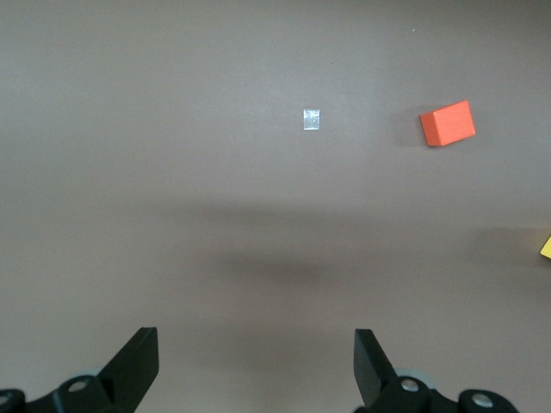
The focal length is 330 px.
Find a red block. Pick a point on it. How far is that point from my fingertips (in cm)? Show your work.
Where the fingertips would meet: at (257, 336), depth: about 16.4 cm
Red block: at (448, 125), depth: about 45.8 cm
Ahead = object depth - fingertip depth = 45.8 - 16.4 = 29.4 cm
Right of the fingertips: about 24.6 cm
Down from the fingertips: about -18.0 cm
Total distance = sqrt(ahead^2 + right^2 + down^2) = sqrt(29.4^2 + 24.6^2 + (-18.0)^2) = 42.3 cm
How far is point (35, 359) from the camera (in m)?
0.59
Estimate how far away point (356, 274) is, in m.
0.55
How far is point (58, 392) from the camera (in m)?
0.10
